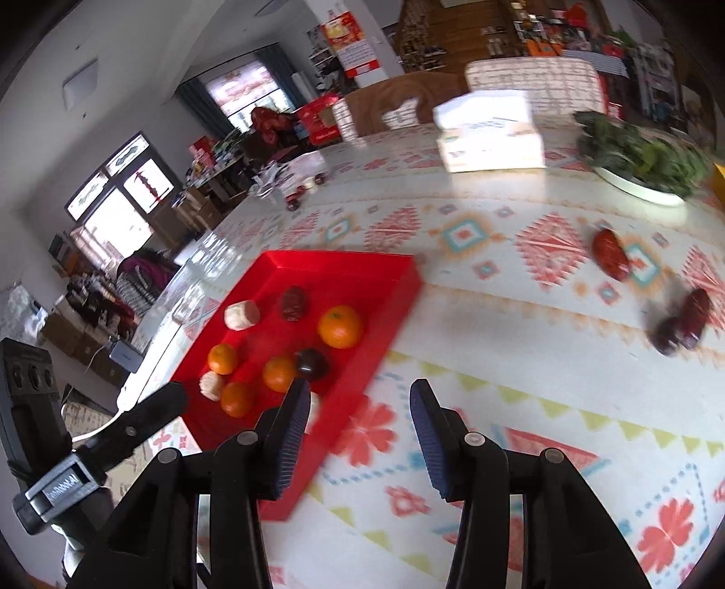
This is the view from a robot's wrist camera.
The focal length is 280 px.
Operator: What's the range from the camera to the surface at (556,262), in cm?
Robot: 19.2 cm
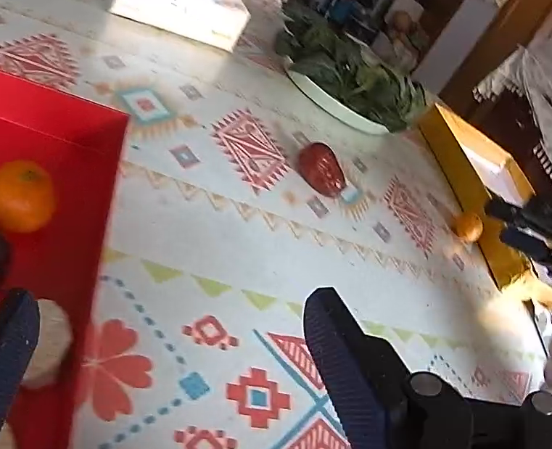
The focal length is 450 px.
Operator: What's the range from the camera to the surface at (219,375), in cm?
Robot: 21.4 cm
